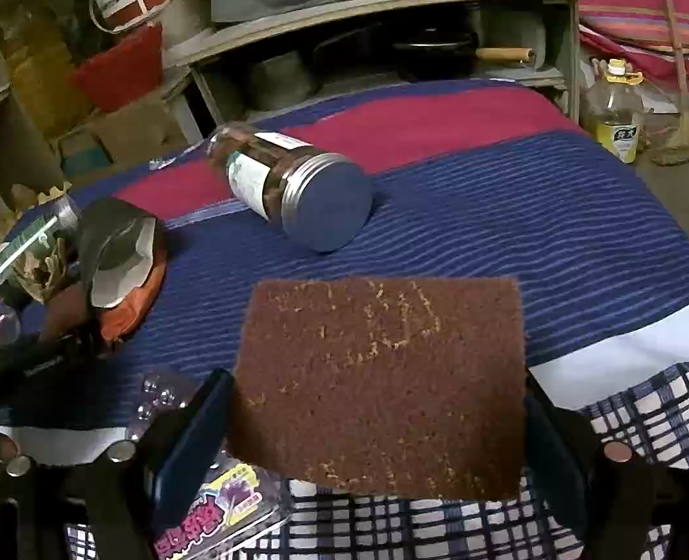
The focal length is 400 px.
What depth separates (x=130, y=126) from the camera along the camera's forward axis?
24.61 inches

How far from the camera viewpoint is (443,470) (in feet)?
0.293

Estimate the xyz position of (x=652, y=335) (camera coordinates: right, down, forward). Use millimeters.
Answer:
(140, 27, 142)

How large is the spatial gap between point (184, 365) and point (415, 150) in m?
0.218

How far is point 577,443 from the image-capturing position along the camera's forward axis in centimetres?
7.1

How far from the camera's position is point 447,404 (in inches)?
3.74

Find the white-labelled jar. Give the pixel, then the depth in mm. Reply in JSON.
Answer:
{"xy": [295, 185], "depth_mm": 215}

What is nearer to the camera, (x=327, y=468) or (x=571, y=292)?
(x=327, y=468)

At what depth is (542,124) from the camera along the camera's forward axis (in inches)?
10.62

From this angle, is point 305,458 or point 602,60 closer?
point 305,458

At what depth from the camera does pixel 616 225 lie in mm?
189

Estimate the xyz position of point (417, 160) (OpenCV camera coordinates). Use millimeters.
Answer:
(52, -86, 276)

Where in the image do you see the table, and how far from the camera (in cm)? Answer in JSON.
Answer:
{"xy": [561, 237], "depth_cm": 19.5}

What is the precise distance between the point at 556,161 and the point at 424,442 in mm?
225

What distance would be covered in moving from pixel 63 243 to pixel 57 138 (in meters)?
0.590

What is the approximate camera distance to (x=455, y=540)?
12.0cm

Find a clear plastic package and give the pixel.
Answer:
[217,516]

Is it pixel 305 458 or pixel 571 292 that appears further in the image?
pixel 571 292

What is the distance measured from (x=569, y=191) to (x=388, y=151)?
0.453 ft

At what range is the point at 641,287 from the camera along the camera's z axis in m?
0.159
